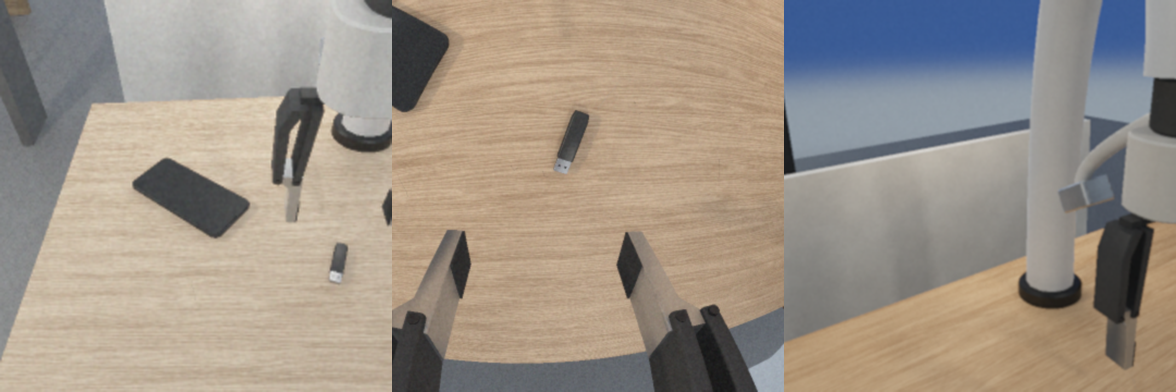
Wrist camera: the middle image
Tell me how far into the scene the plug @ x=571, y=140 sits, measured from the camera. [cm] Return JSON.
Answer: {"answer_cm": 20.3}
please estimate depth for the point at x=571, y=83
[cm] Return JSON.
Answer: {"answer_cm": 18.8}
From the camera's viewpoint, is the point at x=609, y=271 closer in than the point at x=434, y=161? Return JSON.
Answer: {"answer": false}
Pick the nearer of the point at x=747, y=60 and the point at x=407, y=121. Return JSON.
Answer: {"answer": "point at x=407, y=121"}
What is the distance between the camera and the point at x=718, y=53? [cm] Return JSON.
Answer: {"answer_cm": 19.4}
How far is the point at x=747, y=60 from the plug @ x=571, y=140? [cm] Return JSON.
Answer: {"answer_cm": 19.8}
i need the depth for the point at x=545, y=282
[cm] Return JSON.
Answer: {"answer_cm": 28.2}
